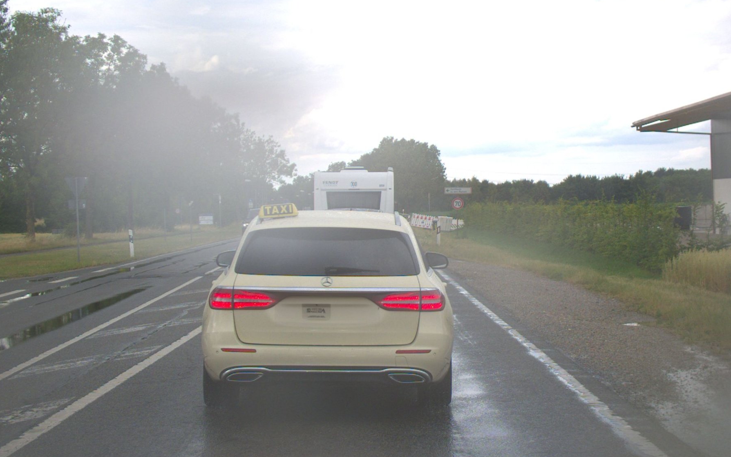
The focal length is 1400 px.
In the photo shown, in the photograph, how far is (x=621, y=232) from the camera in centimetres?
4204

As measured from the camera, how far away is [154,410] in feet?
34.5

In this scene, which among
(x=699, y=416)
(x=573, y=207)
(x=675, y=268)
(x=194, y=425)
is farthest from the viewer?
(x=573, y=207)

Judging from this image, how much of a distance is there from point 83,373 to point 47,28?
6474 cm

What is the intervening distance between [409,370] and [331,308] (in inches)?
26.2

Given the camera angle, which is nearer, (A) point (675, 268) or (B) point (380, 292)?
(B) point (380, 292)

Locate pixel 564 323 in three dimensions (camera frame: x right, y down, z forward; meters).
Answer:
(2.70, 1.29, 19.04)

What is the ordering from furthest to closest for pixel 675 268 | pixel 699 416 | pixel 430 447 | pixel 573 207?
pixel 573 207 > pixel 675 268 > pixel 699 416 > pixel 430 447

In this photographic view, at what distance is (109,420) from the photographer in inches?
395

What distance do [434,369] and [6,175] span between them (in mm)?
67077

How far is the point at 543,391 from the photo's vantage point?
11.5m

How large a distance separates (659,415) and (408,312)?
244 cm

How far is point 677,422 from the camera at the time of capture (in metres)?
10.2

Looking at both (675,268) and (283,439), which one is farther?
(675,268)

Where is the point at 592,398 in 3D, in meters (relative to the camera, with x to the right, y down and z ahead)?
(1.80, 1.34, 11.13)

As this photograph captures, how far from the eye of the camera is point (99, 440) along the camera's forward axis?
915 cm

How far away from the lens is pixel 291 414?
950 centimetres

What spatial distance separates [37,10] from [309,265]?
6834 cm

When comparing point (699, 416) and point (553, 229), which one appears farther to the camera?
point (553, 229)

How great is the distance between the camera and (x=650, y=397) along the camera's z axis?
11.5 metres

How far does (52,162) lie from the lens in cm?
7359

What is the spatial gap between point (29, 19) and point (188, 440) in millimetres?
68063

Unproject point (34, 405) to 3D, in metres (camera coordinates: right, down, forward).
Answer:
(-2.57, 1.36, 10.87)
